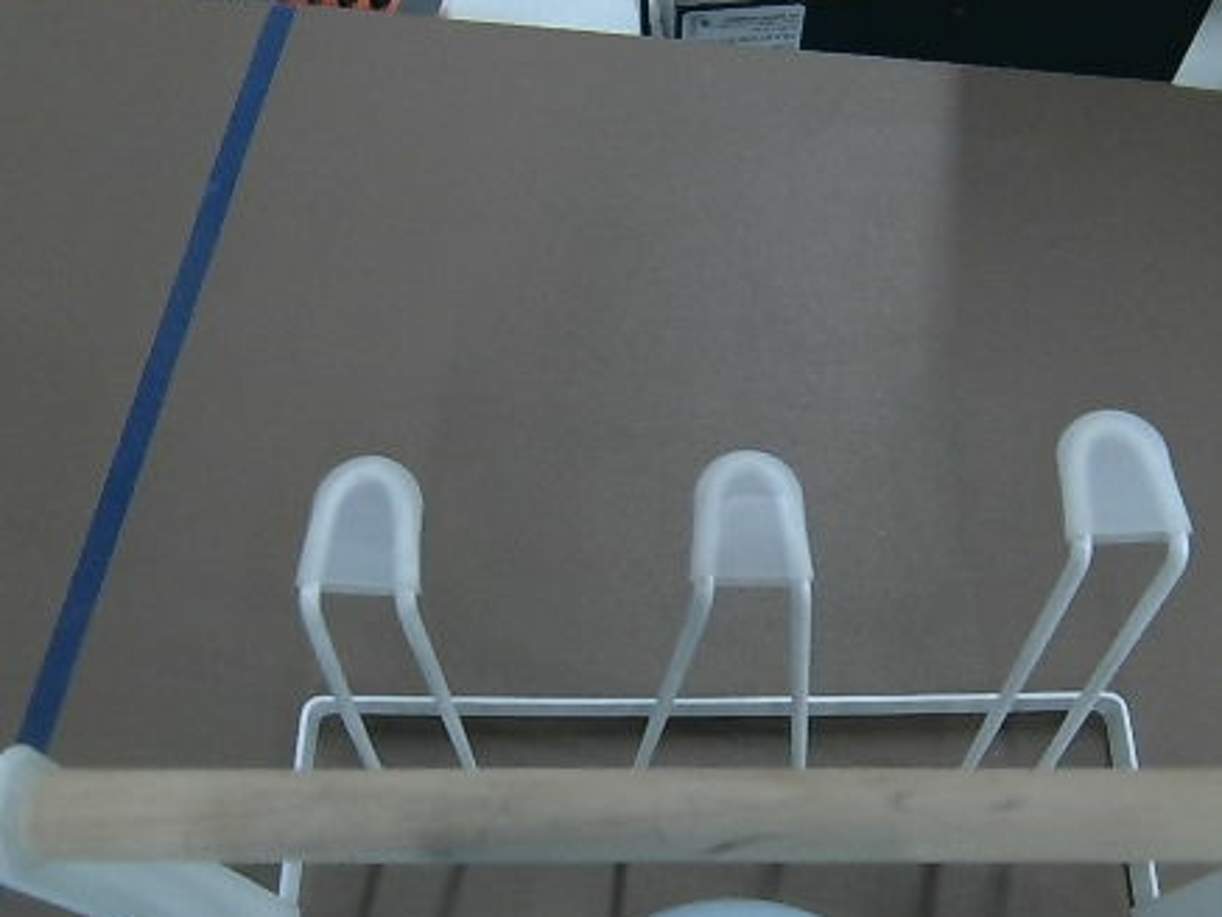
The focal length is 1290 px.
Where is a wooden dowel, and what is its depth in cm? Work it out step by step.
Pixel: (524, 817)
Edges: (771, 770), (771, 859)
Apparent span = 859 - 770 = 89 px
True span ≈ 1.3 cm
Distance = focal length · true span / apparent span = 1290 · 1.3 / 89 = 18.8 cm
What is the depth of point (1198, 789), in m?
0.187
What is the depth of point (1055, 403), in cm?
40.4
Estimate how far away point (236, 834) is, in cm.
18.5
